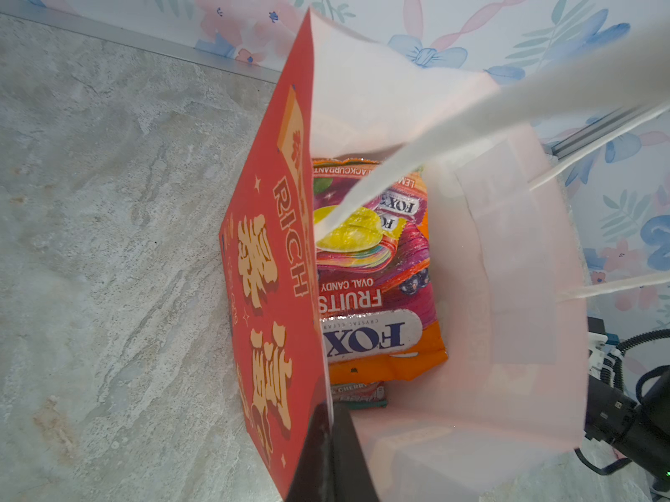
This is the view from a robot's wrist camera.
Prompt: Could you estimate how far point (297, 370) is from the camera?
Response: ~11.1 cm

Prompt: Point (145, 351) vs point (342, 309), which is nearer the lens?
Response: point (342, 309)

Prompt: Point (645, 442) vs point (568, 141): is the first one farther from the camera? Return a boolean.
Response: false

